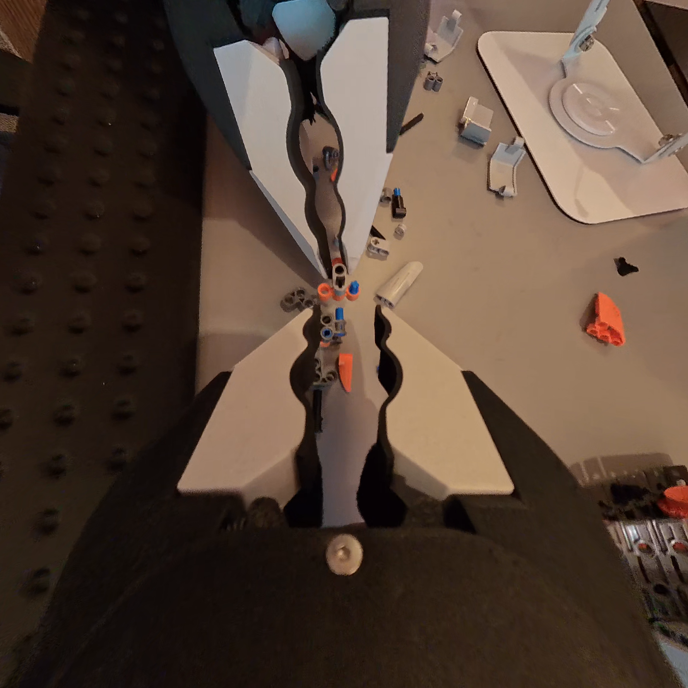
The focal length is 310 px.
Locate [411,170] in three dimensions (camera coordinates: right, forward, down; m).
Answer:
(0.055, 0.245, -0.139)

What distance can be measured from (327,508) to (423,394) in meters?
0.118

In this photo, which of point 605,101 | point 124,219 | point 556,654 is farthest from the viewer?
point 605,101

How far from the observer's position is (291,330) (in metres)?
0.112

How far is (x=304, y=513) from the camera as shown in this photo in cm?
16.9

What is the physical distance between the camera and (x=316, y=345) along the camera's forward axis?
0.127 meters

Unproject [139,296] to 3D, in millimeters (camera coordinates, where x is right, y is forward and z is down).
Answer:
(-106, 164, -26)

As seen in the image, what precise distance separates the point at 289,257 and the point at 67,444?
15.0 centimetres

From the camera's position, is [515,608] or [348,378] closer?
[515,608]

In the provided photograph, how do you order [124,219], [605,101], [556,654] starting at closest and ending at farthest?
[556,654]
[124,219]
[605,101]

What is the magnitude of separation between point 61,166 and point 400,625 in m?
0.253

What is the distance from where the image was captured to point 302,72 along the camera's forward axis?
0.477ft

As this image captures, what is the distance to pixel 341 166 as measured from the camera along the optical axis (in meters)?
0.133

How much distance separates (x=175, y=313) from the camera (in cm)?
16.7

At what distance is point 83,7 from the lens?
20.7cm

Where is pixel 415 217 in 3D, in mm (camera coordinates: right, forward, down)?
(55, 233, -97)

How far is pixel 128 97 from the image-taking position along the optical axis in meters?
0.194

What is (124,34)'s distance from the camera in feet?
0.676

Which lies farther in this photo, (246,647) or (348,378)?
(348,378)

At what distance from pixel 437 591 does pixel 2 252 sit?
23.2 cm

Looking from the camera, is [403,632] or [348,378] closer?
[403,632]

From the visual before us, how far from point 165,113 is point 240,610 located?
0.257 meters

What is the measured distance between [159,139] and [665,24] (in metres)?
0.615
